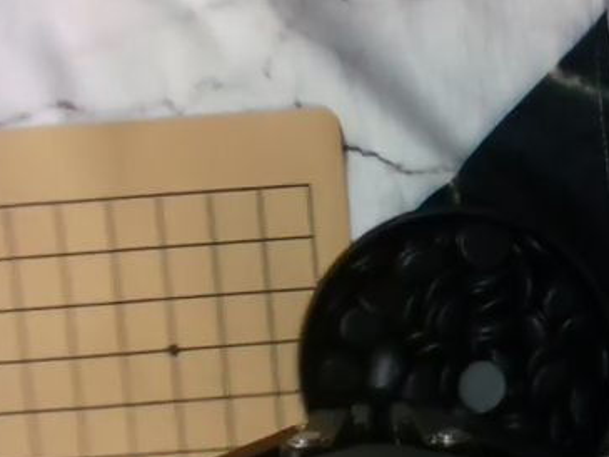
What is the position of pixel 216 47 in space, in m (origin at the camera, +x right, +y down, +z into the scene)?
(-0.039, -0.080, 0.341)

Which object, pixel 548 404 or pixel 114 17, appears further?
pixel 114 17

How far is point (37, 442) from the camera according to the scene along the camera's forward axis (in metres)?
0.366

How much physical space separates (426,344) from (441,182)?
0.242ft

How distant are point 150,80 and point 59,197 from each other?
0.067 metres

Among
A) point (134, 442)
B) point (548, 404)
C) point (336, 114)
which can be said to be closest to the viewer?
point (548, 404)

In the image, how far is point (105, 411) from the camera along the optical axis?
1.184 ft

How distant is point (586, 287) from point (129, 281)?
20.1cm

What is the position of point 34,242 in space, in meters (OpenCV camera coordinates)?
(-0.120, 0.006, 0.358)

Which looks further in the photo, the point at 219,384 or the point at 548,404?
the point at 219,384

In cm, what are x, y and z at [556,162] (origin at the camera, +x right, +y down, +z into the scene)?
(11.2, -2.9, 32.5)

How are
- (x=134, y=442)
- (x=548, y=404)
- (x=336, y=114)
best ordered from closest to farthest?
(x=548, y=404) < (x=336, y=114) < (x=134, y=442)

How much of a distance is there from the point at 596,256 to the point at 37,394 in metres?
0.261

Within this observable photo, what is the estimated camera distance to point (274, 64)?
0.338 meters

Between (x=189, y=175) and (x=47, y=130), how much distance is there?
0.214 feet

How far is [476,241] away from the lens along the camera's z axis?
0.298 metres

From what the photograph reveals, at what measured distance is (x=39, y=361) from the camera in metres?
0.363

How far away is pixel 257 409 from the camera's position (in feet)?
1.157

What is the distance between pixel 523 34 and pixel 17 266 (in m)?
0.250

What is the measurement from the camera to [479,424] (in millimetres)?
304

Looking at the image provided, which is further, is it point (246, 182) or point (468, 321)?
point (246, 182)

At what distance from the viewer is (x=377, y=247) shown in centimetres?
30.1

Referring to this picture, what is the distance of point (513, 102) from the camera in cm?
32.6
